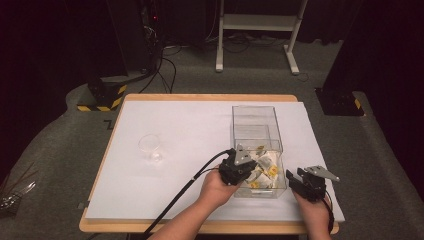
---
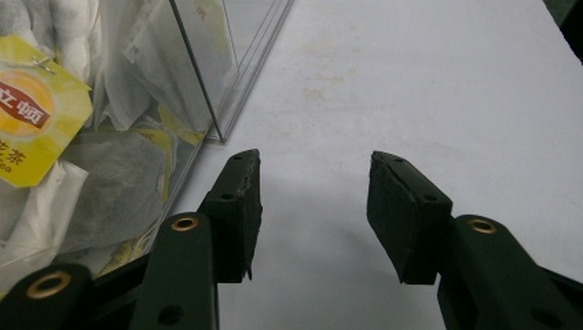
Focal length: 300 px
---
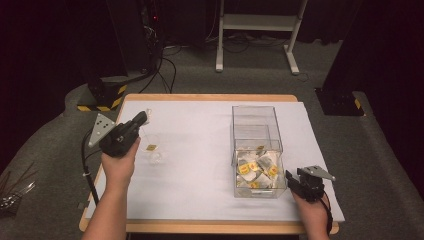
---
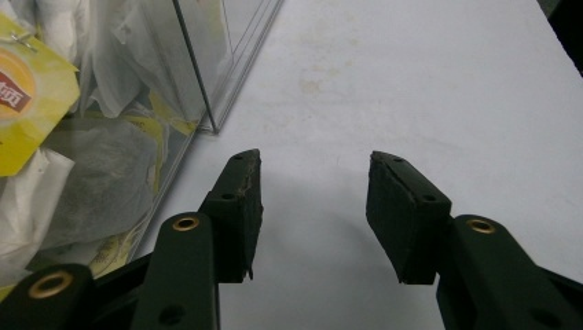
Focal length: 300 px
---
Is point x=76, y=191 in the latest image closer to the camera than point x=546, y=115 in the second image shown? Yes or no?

yes

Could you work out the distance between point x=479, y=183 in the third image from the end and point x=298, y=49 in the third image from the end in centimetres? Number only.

13

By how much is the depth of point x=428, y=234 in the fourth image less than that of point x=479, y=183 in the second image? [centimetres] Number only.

6

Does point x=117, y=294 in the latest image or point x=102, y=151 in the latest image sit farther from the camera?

point x=102, y=151 in the latest image

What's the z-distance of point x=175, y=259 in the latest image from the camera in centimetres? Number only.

6

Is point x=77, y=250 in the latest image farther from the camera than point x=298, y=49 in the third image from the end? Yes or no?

no

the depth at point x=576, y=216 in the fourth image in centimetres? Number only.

12

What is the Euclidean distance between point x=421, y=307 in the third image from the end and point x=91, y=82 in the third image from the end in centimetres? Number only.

12

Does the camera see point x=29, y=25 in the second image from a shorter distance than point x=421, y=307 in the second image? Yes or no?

yes

